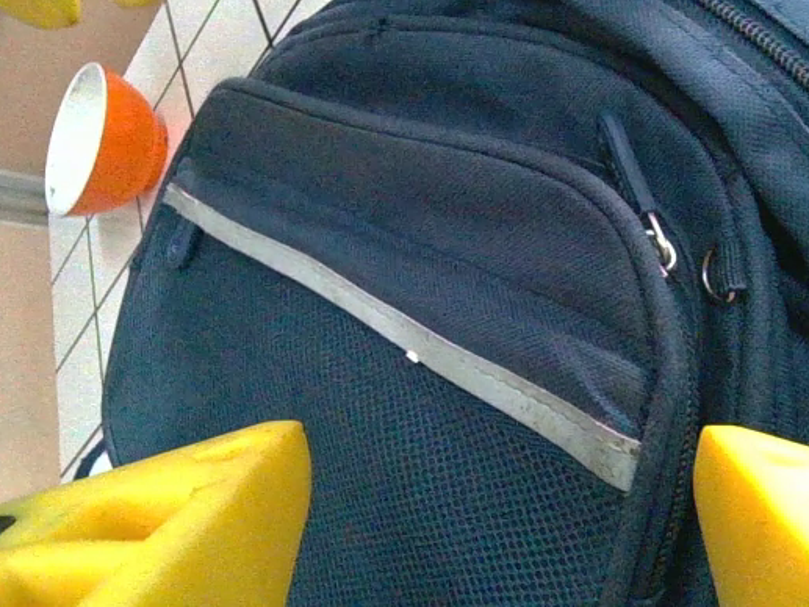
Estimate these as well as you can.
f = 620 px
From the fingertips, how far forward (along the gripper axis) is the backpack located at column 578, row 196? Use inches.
2
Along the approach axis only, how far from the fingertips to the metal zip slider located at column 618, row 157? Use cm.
7
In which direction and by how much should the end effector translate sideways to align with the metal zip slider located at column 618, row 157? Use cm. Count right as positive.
+3
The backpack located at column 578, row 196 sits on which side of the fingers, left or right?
right
